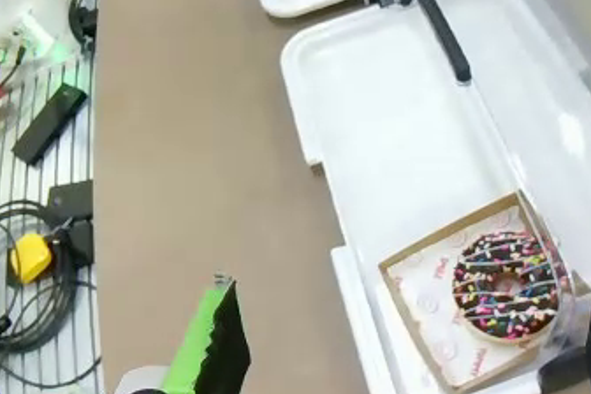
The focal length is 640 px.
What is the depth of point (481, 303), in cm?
49.8
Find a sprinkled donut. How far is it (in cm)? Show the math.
Pixel: (505, 284)
Edges: (480, 238), (529, 336)
Size in the image = sqrt((529 - 480)^2 + (336 - 238)^2) = 110 px
Real size ≈ 9.1 cm
Distance = focal length * real size / size in the image = 640 * 9.1 / 110 = 52.9 cm
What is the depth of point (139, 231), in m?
0.64
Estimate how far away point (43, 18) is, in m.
1.00
